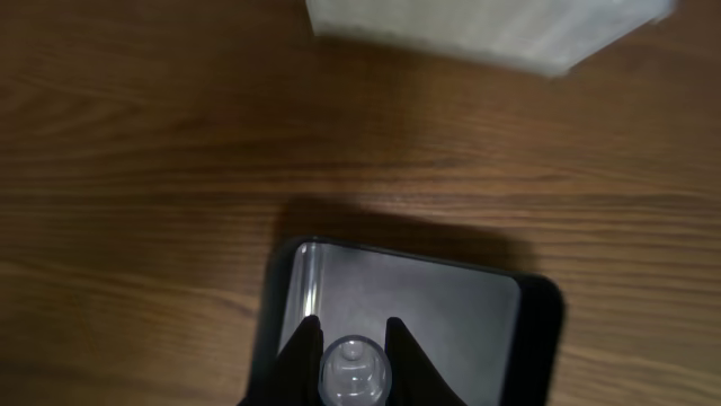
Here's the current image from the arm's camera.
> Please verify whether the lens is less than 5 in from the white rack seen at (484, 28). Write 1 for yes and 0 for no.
0
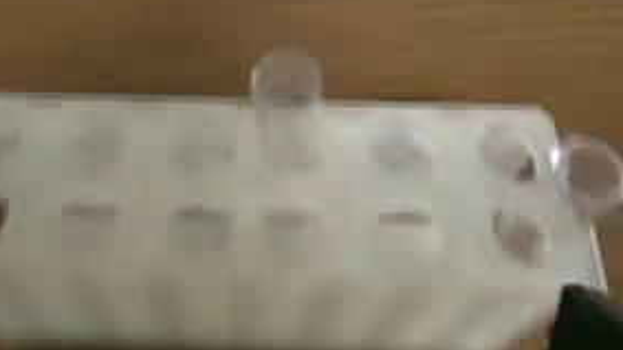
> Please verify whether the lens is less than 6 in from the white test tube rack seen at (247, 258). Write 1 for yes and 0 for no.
0
